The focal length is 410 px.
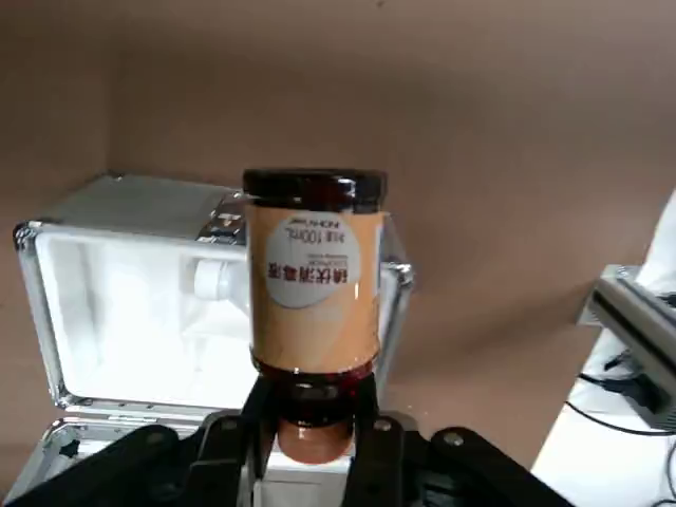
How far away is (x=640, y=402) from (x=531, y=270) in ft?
0.711

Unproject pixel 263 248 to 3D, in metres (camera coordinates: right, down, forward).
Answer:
(-0.022, -0.003, 0.116)

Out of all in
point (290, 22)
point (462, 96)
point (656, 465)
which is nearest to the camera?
point (290, 22)

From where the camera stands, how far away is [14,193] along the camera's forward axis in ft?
1.150

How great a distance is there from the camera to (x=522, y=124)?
13.51 inches

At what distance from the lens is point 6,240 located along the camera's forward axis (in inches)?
14.58

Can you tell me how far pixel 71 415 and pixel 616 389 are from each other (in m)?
0.566

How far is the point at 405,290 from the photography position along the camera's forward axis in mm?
278

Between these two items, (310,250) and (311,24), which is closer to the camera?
(310,250)

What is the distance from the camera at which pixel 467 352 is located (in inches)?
18.02

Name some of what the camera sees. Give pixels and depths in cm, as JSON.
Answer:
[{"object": "iodophor", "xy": [314, 283], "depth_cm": 11.3}]

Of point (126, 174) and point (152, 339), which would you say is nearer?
point (152, 339)

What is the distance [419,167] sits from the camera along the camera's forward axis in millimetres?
357

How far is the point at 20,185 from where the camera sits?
347 millimetres

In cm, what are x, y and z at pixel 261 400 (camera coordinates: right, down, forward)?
(-2.4, 4.3, 12.4)

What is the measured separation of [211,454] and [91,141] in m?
0.329

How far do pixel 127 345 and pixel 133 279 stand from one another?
60 mm

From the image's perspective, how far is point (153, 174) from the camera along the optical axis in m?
0.349
